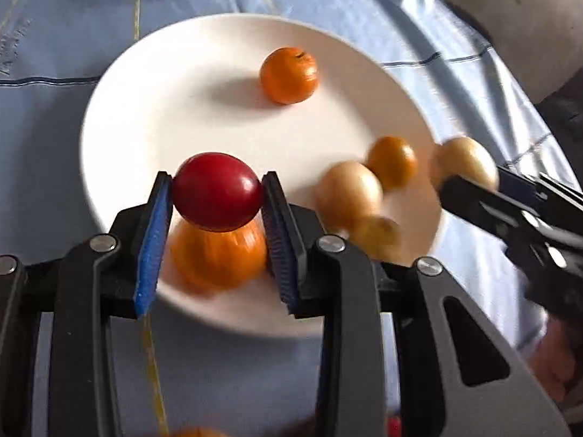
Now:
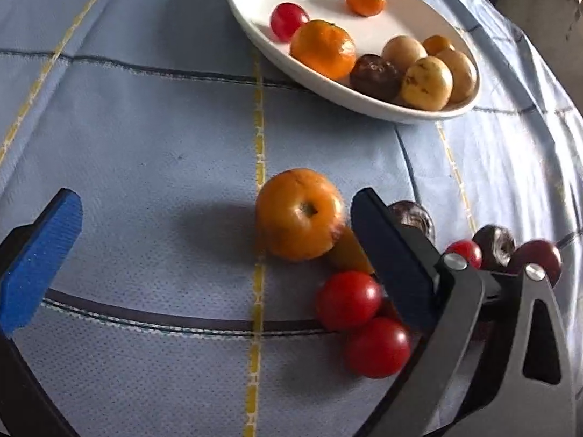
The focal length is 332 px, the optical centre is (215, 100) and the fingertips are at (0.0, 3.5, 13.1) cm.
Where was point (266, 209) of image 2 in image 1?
out of view
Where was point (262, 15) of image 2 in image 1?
[149, 143]
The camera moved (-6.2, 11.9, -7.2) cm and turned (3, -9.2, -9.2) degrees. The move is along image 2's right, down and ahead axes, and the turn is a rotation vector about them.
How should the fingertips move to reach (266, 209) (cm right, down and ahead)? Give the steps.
Match in image 1: out of view, so can't triangulate
Depth ≈ 14.2 cm
Right of the camera ≈ 2.3 cm
Down from the camera ≈ 4.9 cm
From the fingertips = (right, down, depth) - fingertips = (2.3, 4.9, 14.2) - (0.0, 3.5, 13.1) = (2.3, 1.4, 1.1) cm
Is that point where the fingertips would close? maybe
